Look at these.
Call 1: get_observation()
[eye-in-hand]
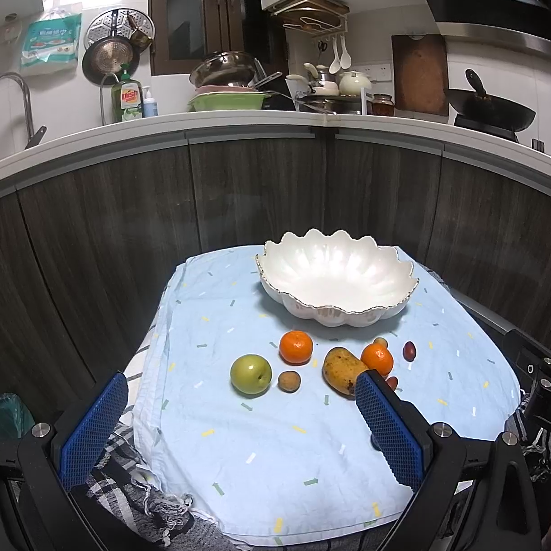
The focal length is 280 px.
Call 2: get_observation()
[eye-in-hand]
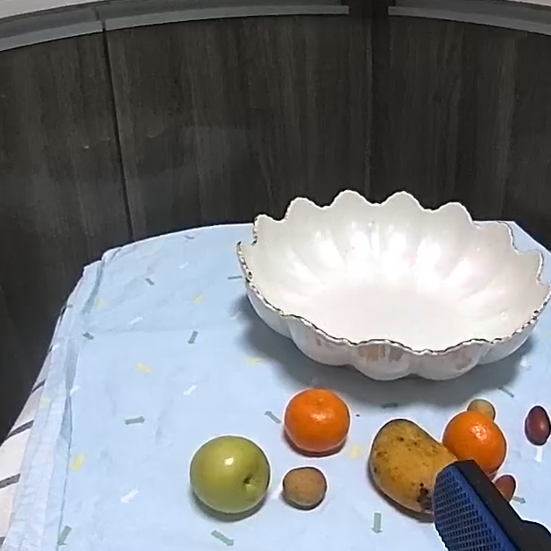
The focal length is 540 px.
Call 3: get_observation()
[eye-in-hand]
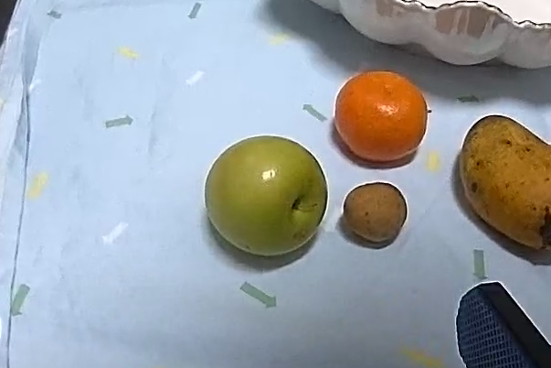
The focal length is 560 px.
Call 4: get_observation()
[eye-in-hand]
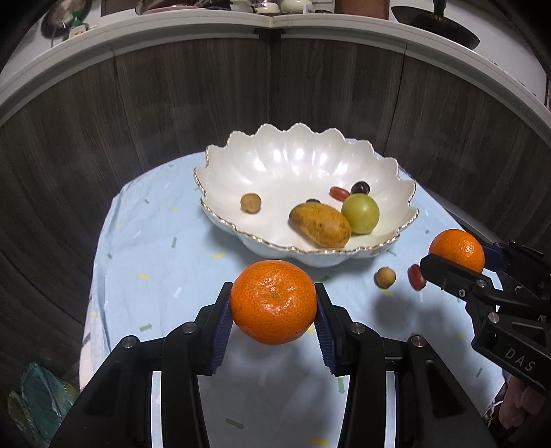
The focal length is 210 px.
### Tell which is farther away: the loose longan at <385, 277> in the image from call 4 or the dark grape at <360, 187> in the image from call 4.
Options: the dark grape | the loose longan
the dark grape

